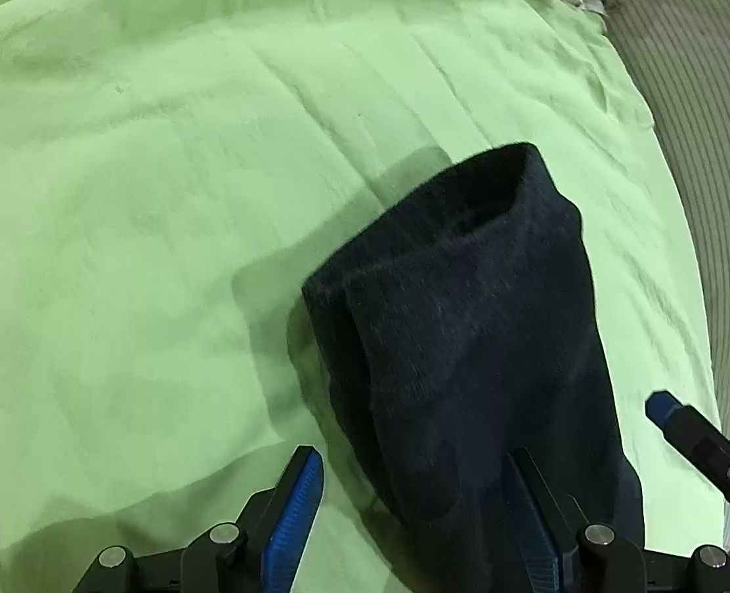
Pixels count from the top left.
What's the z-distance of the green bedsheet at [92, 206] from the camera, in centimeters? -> Approximately 9.5 cm.
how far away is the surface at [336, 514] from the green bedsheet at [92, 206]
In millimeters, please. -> 127 mm
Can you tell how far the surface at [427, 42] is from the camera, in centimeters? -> Close to 17.1 cm.
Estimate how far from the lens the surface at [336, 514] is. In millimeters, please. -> 127 mm, roughly.
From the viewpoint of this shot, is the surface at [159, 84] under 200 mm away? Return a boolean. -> True
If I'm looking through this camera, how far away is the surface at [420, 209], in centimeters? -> That's 14.0 cm.
